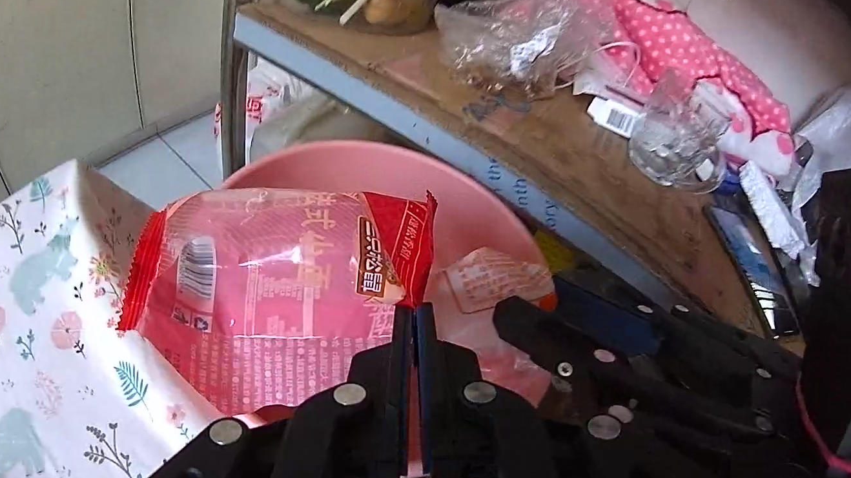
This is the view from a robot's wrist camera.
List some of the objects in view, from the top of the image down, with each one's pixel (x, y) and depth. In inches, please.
- crumpled clear plastic bag: [317, 116], 20.1 in
- pink plastic bin: [469, 217], 11.8 in

